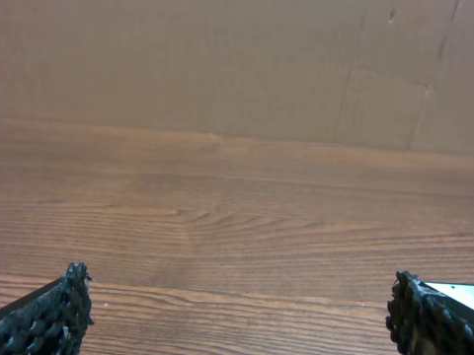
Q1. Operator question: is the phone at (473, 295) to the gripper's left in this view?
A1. No.

